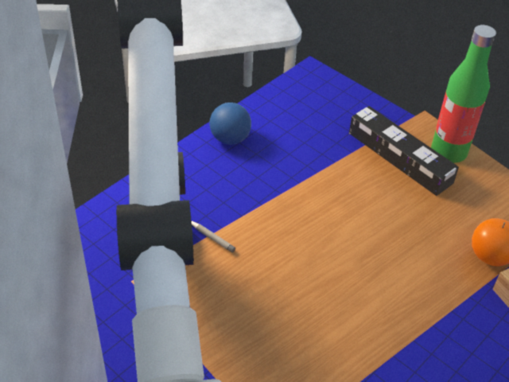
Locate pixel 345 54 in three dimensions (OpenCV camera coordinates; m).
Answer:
(0.313, -0.469, 2.694)

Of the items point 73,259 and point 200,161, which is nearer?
point 73,259

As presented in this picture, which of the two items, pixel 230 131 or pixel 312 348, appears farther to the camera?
pixel 230 131

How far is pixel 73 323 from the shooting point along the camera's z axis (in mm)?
726

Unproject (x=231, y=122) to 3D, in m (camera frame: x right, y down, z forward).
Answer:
(-0.036, -0.106, 1.217)

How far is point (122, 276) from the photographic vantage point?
1074 millimetres

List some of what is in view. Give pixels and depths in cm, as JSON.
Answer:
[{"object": "ball", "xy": [230, 123], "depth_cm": 121.7}, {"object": "bottle", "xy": [464, 99], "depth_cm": 116.2}]

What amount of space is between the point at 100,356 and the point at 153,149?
316mm

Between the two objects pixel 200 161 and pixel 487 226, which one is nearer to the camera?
pixel 487 226

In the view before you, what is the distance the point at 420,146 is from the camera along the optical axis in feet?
4.01

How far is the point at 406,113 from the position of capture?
133.6 centimetres

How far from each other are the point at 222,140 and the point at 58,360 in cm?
62.7

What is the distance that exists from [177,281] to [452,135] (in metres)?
0.70

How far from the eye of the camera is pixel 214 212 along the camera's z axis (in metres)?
1.16

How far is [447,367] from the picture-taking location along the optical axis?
996 millimetres

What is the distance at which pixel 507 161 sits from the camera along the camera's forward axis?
2353mm

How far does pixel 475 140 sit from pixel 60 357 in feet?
6.44

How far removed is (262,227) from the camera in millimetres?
1145
